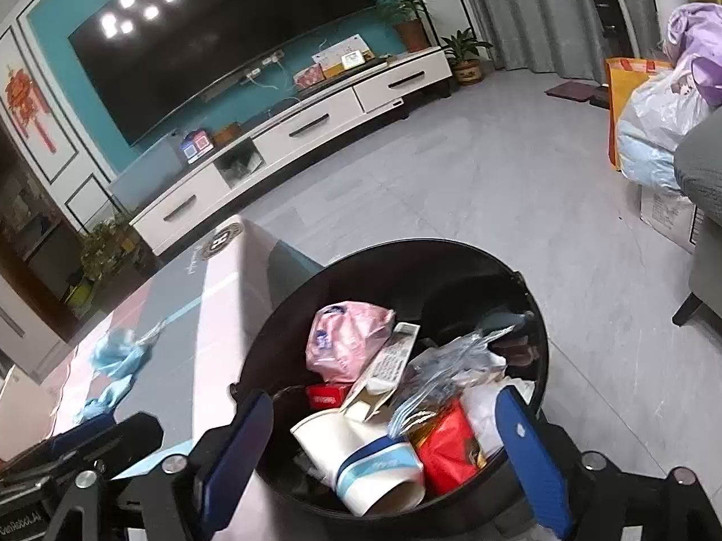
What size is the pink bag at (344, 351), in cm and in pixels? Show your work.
Actual size ≈ 7.2 cm
Opposite edges: (335, 382), (359, 302)
Size in pixels = √((359 − 335)² + (382 − 302)²) = 84 px
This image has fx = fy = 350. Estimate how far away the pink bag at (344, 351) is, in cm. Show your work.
Depth = focal length × actual size ÷ size in pixels = 350 × 7.2 ÷ 84 = 30.0 cm
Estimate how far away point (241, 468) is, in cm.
8.1
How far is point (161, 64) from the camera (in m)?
1.29
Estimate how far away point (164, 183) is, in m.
1.58
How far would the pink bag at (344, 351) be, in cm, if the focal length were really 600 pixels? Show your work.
Depth = focal length × actual size ÷ size in pixels = 600 × 7.2 ÷ 84 = 51.4 cm
